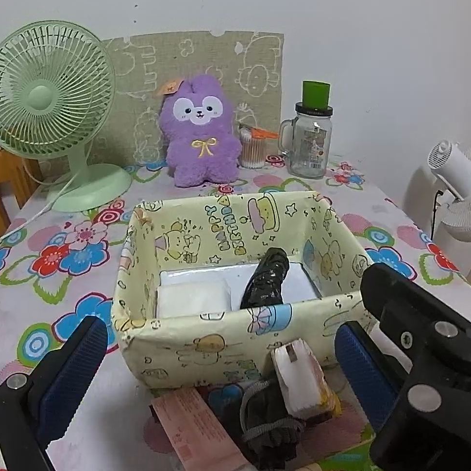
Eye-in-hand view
Q1. Cropping in from just one edge, from which edge, top or bottom, would the pink packet near (203, 445) survive longer than the purple plush toy?
A1. top

Q2. Would a photo of the pink packet near (203, 445) taken from the same distance as one of the purple plush toy show it smaller?
A2. yes

Q3. If the pink packet near (203, 445) and the purple plush toy were moved into a crowded drawer, which would need the larger clear patch, the purple plush toy or the pink packet near (203, 445)?
A3. the purple plush toy

Q4. Towing the purple plush toy and the pink packet near (203, 445) away from the lens together, is the purple plush toy the trailing one?
A4. no

